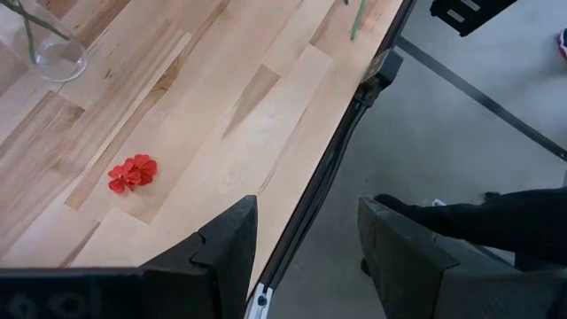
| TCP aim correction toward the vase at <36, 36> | 29.9cm left / 7.9cm up |
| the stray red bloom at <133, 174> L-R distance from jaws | 18.0cm left |
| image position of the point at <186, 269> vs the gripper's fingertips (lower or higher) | lower |
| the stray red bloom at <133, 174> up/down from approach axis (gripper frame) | 6.6cm down |
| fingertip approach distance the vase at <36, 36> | 26.0cm |
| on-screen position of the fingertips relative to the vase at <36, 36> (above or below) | below |
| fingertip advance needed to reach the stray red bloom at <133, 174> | 19.8cm |
